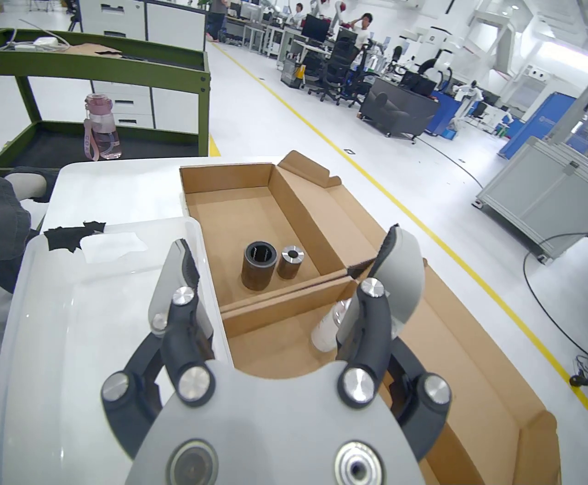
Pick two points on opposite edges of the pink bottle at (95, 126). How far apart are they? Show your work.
True size ≈ 10.2 cm
Opposite edges: (84, 128), (115, 125)
Size in the image = √((115 − 84)² + (128 − 125)²) = 31 px
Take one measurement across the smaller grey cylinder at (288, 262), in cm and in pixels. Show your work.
True size ≈ 6.2 cm
Opposite edges: (282, 278), (296, 247)
Size in the image = √((296 − 282)² + (278 − 247)²) = 34 px
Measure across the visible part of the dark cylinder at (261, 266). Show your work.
True size ≈ 4.9 cm
Opposite edges: (242, 263), (274, 268)
Size in the image = √((274 − 242)² + (268 − 263)²) = 32 px
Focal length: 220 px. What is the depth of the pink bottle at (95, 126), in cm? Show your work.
Depth = focal length × true size ÷ size in the image = 220 × 10.2 ÷ 31 = 72.4 cm
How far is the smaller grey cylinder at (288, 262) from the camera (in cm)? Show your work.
Depth = focal length × true size ÷ size in the image = 220 × 6.2 ÷ 34 = 40.1 cm
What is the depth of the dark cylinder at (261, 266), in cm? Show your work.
Depth = focal length × true size ÷ size in the image = 220 × 4.9 ÷ 32 = 33.7 cm
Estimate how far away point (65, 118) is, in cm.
169.0
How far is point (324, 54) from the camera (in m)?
3.78
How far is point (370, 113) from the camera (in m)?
3.54
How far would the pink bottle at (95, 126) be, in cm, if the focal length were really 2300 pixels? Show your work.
Depth = focal length × true size ÷ size in the image = 2300 × 10.2 ÷ 31 = 756.8 cm
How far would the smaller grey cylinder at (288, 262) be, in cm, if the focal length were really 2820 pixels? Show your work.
Depth = focal length × true size ÷ size in the image = 2820 × 6.2 ÷ 34 = 514.2 cm
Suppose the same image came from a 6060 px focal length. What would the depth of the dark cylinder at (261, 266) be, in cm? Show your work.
Depth = focal length × true size ÷ size in the image = 6060 × 4.9 ÷ 32 = 927.9 cm
